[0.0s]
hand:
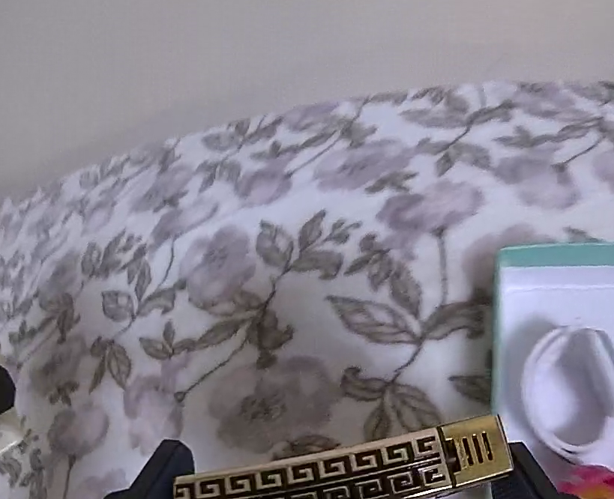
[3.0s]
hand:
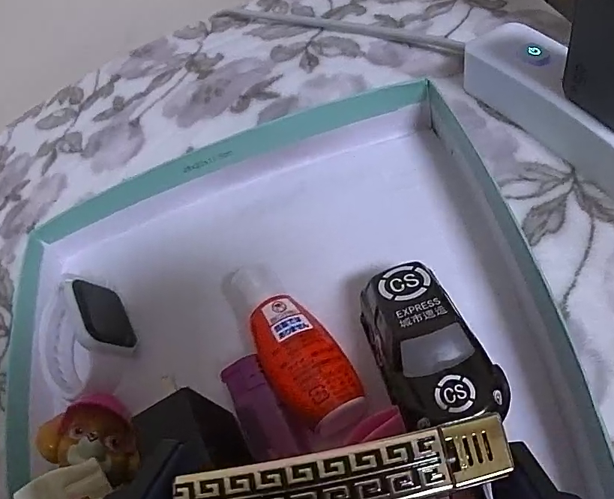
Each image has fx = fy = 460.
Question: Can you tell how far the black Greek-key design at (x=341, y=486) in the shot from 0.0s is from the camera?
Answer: It's about 0.090 metres away.

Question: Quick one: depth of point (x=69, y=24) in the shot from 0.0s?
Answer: Somewhere near 0.438 metres.

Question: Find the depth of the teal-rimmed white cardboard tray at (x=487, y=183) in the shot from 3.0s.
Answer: It's roughly 0.168 metres from the lens.

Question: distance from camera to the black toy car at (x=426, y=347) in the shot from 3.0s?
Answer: Roughly 0.126 metres.

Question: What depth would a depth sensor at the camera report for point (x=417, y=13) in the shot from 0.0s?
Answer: 0.361 metres from the camera.

